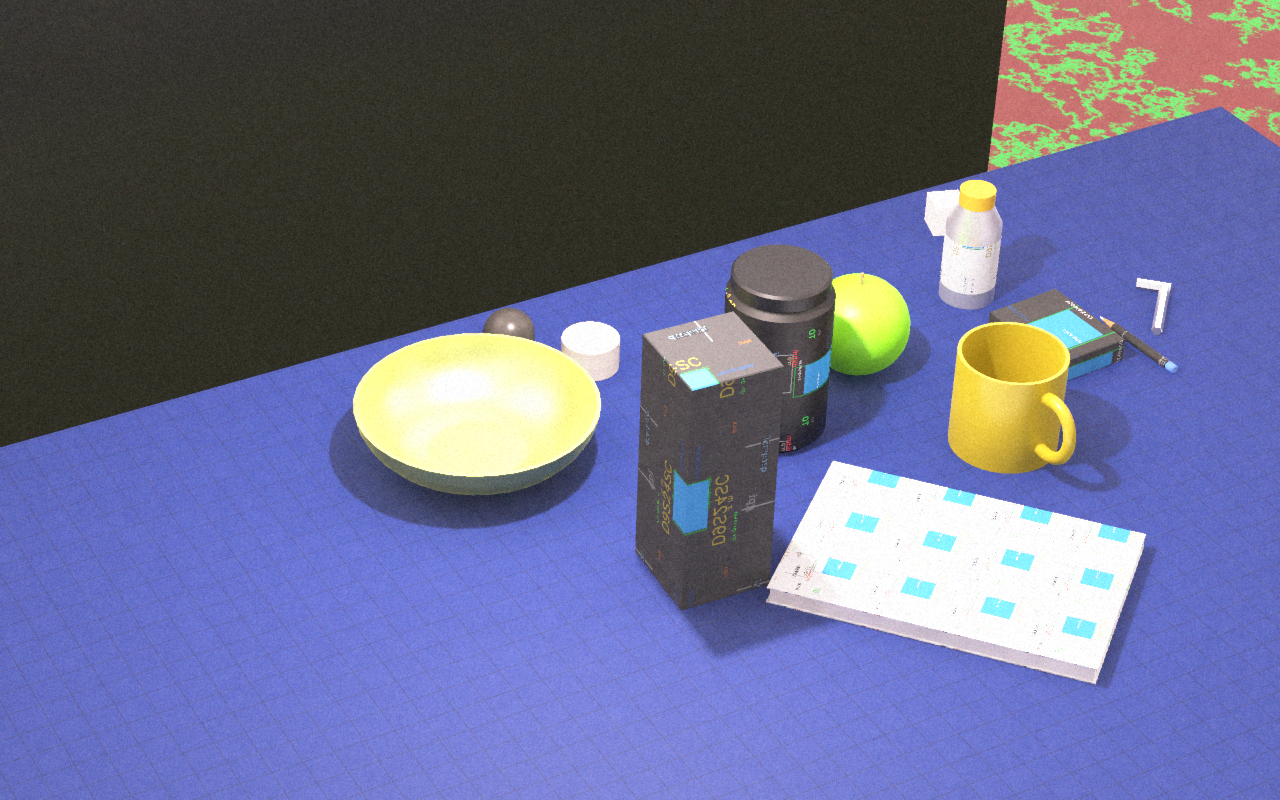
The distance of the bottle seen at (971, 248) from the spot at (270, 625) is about 2 feet.
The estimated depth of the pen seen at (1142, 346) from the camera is 8 feet.
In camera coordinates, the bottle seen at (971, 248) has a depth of 8 feet.
